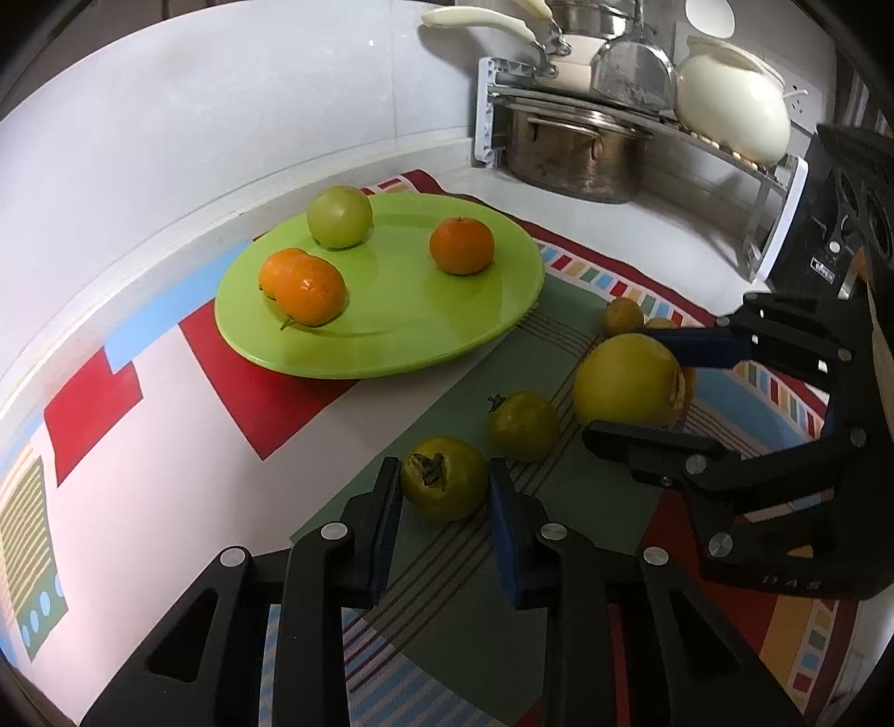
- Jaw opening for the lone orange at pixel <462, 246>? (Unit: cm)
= 4.2
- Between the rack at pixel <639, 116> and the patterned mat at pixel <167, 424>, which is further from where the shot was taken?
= rack
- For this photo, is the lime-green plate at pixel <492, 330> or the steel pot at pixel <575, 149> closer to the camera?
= lime-green plate
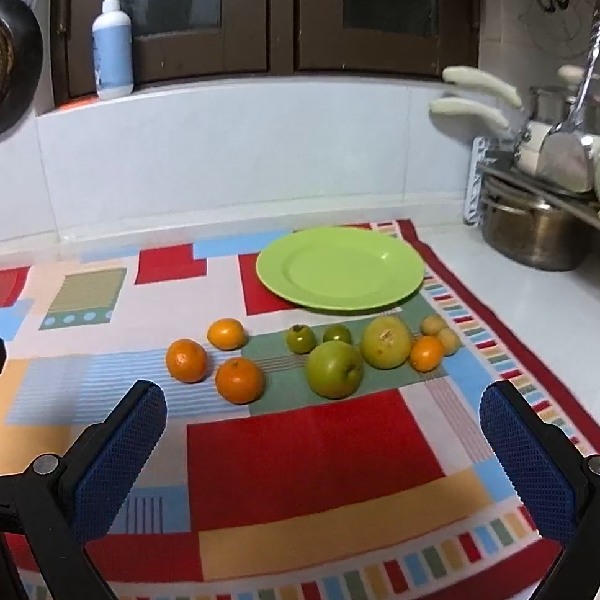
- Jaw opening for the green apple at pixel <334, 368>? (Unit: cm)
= 4.8
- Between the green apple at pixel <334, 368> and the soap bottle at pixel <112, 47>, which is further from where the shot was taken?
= soap bottle
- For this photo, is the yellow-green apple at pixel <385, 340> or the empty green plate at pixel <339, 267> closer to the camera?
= yellow-green apple
